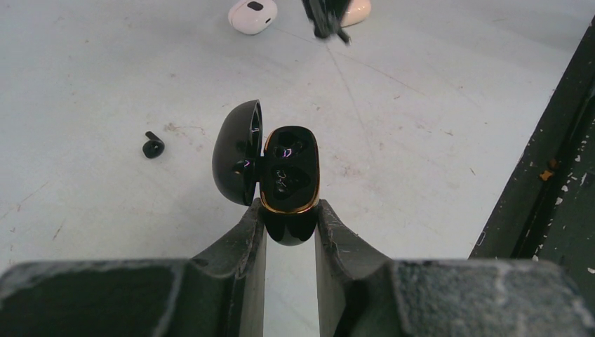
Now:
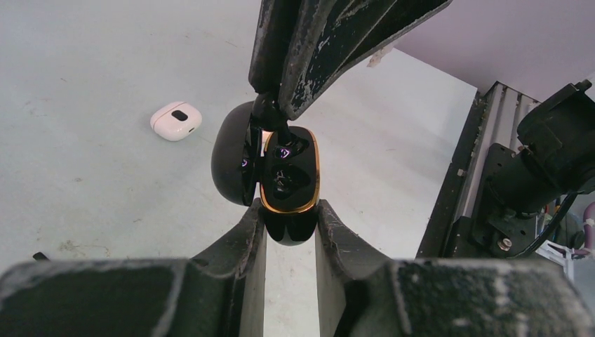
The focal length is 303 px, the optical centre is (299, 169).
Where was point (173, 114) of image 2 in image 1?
[249, 5]
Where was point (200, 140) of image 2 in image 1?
[279, 33]
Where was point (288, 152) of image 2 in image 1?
moved
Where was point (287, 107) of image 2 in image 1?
moved
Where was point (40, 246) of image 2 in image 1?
[149, 128]
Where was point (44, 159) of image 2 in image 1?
[143, 61]
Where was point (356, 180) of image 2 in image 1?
[455, 56]
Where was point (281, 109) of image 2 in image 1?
moved
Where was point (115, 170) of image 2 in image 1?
[202, 65]
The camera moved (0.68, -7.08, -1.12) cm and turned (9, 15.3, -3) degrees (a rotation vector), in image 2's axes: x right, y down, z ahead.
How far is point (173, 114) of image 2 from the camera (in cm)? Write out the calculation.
Match in image 1: (249, 5)
Lens distortion: small
Corrected for the turn = (249, 5) rotated by (-9, -15.3, 3) degrees = (175, 48)
Disparity in y = 48 - 114 = -66 px
Pixels from centre = 48 - 169 = -121 px
Depth = (focal length · move down - pixels from centre · move ahead) / disparity = (303 · (-7.08) - (-121) · (-1.12)) / (-66) = (-2145.24 - 135.52) / (-66) = -2280.76 / (-66) = 34.6 cm
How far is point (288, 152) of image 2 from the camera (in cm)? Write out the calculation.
Match in image 1: it moved, so can't triangulate
Depth ≈ 12.7 cm
